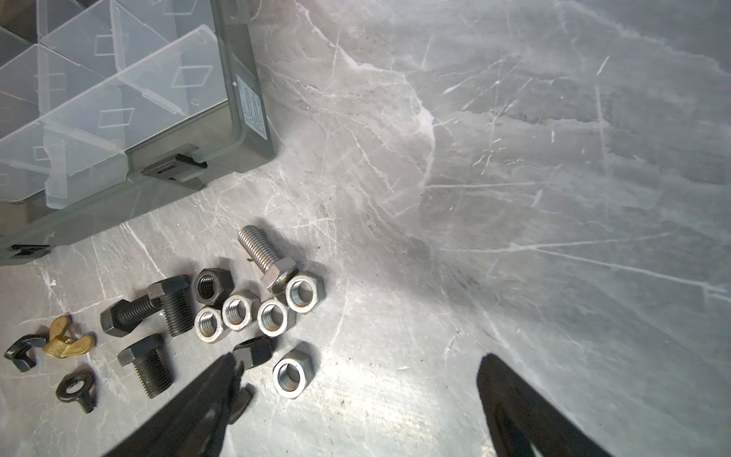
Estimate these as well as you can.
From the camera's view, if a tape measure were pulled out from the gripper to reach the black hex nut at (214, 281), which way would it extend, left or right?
Left

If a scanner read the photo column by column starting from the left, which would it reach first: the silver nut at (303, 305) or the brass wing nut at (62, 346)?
The brass wing nut

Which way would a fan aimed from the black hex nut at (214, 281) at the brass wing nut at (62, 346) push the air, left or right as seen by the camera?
Left

